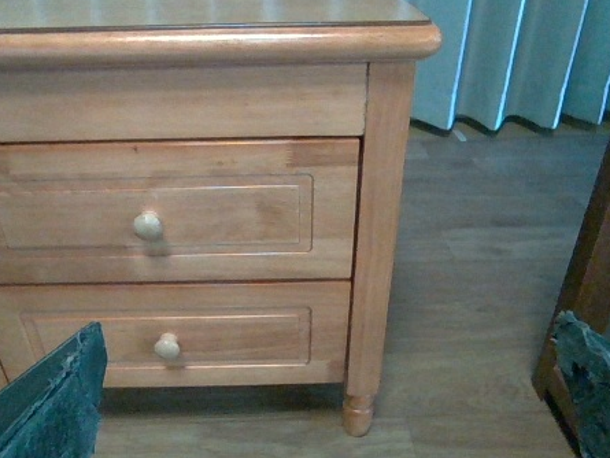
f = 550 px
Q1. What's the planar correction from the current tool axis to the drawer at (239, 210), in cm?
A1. left: 4.4 cm, then down: 17.3 cm

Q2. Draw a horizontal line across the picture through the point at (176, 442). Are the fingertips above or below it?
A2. above

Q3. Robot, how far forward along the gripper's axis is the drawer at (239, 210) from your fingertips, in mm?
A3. 350 mm

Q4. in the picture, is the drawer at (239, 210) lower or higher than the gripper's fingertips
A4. higher

